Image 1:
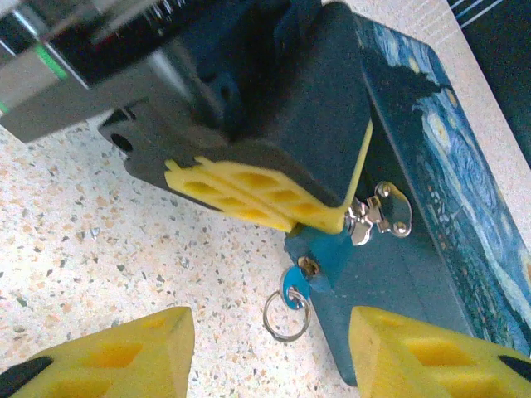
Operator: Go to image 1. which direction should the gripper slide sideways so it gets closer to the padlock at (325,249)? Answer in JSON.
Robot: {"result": "right"}
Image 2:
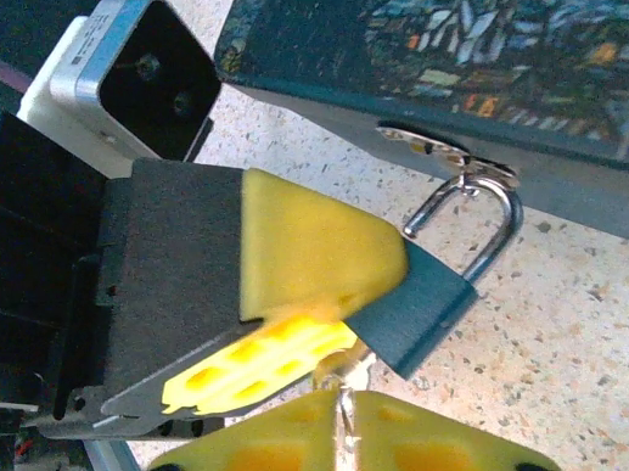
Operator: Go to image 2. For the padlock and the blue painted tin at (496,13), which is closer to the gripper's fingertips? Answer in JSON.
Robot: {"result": "padlock"}
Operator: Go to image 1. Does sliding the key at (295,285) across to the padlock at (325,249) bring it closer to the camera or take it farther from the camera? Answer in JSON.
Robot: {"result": "closer"}
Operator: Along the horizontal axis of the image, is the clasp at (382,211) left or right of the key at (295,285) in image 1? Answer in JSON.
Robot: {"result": "right"}
